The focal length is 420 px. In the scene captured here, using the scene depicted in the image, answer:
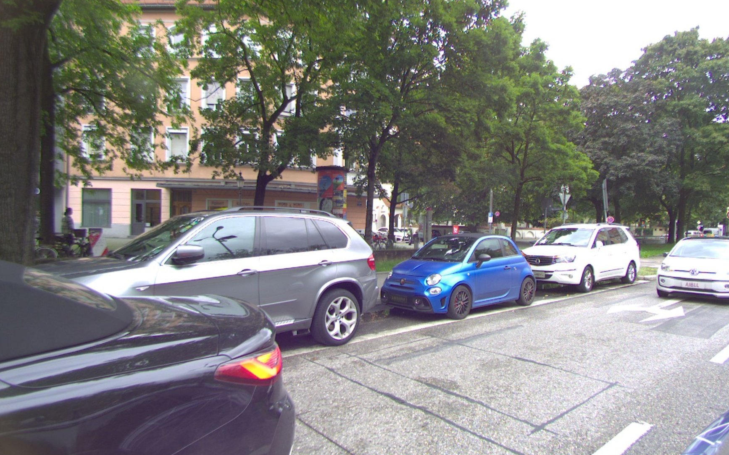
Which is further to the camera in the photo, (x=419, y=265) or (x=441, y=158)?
(x=441, y=158)

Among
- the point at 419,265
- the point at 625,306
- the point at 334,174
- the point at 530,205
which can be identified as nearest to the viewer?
the point at 419,265

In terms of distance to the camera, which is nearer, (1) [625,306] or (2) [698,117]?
(1) [625,306]

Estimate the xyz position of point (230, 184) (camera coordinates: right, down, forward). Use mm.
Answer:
(-9226, -2856, 29095)

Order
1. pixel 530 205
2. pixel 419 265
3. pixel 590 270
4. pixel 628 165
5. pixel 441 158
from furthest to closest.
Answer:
pixel 530 205, pixel 628 165, pixel 441 158, pixel 590 270, pixel 419 265

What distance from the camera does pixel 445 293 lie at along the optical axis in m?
7.03

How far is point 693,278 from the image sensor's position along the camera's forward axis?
9.27 metres

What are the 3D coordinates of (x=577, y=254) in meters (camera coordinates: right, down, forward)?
(5.45, 0.66, 10.52)

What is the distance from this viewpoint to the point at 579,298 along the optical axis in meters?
9.40

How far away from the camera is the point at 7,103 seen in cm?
799

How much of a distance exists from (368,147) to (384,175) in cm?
295

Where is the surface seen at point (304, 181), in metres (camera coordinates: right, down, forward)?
(-4.32, -3.15, 30.19)

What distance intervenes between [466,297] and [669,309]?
426 centimetres

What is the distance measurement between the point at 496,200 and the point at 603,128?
49.9 ft

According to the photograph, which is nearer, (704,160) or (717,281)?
(717,281)

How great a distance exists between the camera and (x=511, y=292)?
27.2 feet

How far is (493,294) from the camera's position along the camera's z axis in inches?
311

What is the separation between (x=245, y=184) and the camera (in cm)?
2907

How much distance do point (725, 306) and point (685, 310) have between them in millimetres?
1589

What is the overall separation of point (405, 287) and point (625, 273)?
863cm

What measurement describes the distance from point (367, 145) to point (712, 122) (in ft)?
90.0

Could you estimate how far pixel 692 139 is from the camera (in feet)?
97.9

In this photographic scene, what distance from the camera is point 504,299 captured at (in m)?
8.09
